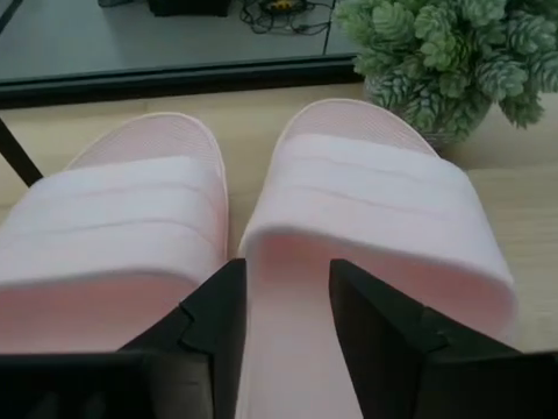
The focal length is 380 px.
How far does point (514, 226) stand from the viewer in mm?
232

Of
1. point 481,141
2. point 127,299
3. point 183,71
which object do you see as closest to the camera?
point 127,299

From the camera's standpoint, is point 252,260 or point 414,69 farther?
point 414,69

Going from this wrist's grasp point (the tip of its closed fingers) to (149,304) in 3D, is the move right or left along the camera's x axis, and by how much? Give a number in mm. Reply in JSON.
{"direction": "left", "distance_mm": 48}

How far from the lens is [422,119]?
231mm

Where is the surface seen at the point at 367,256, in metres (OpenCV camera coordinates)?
(0.030, 0.016, 0.131)

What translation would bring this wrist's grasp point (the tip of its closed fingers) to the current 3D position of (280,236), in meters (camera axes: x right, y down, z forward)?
(-0.003, -0.010, 0.023)

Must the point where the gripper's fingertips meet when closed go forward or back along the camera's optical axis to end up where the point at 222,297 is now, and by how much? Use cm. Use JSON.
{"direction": "back", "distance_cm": 3.1}

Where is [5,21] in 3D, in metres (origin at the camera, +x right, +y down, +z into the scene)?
(-1.625, -1.115, 2.127)

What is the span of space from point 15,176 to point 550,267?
1.212 ft

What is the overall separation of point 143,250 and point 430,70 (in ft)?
0.631

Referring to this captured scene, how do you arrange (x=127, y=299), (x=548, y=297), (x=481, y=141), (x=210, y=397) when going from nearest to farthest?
(x=210, y=397) < (x=127, y=299) < (x=548, y=297) < (x=481, y=141)

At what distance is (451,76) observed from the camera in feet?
0.708

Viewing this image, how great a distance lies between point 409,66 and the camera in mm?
225

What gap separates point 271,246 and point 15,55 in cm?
239.4

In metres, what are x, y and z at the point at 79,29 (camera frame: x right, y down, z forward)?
(-1.134, -1.021, 2.066)

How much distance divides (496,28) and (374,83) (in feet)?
0.253

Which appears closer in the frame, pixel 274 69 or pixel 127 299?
pixel 127 299

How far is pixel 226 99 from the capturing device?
0.337 m

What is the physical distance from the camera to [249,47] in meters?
1.976

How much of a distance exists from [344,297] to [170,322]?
0.044 m

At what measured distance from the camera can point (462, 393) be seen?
0.169ft

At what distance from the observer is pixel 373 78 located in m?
0.264

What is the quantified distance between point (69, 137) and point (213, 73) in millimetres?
135

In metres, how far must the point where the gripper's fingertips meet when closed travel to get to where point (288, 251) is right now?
0.026

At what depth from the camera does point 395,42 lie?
0.740 ft
